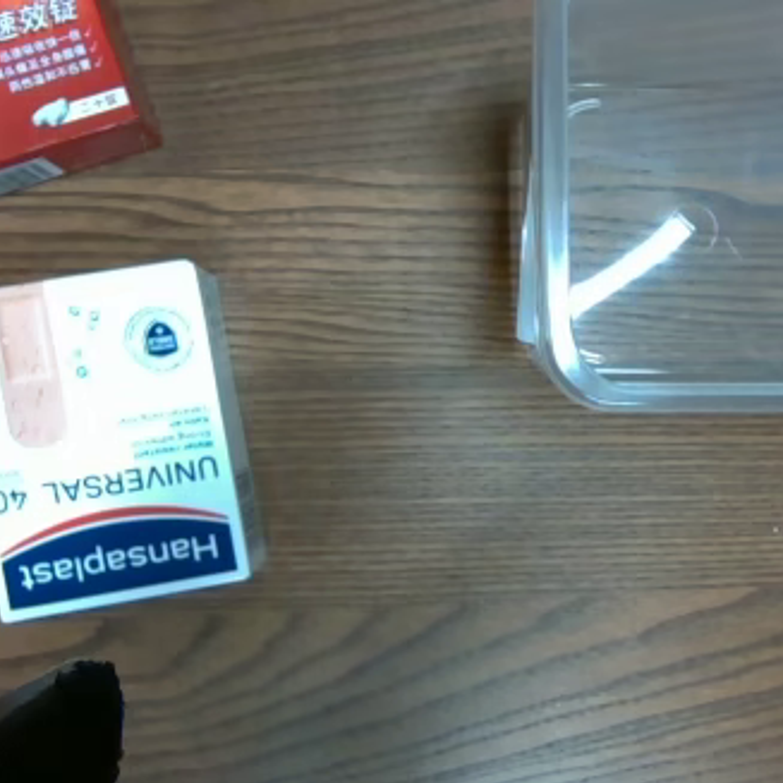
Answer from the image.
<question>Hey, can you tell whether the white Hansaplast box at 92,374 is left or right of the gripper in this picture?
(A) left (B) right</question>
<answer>A</answer>
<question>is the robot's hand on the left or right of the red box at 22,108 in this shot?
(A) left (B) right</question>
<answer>B</answer>
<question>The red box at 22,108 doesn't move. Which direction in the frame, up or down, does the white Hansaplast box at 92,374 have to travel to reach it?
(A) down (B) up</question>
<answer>B</answer>
